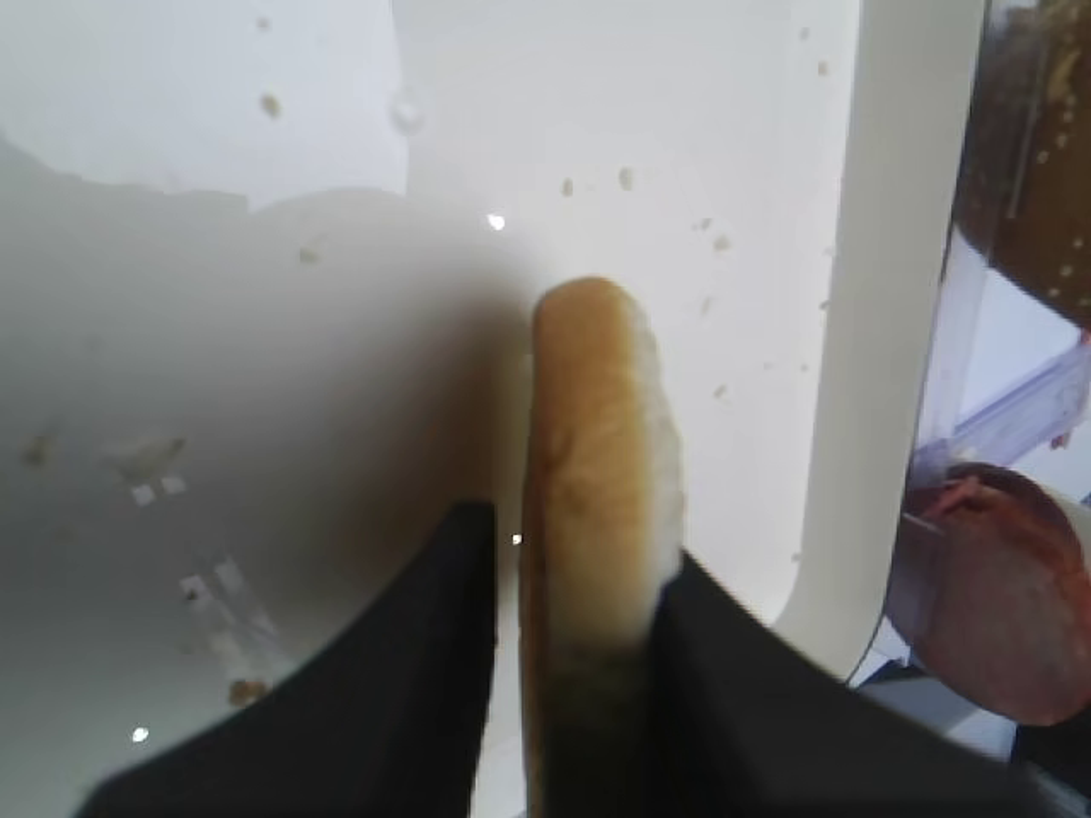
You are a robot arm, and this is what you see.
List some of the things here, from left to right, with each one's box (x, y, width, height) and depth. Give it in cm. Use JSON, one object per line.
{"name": "white tray", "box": [0, 0, 984, 816], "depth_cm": 11.9}
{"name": "pink meat slice", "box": [892, 467, 199, 257], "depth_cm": 23.0}

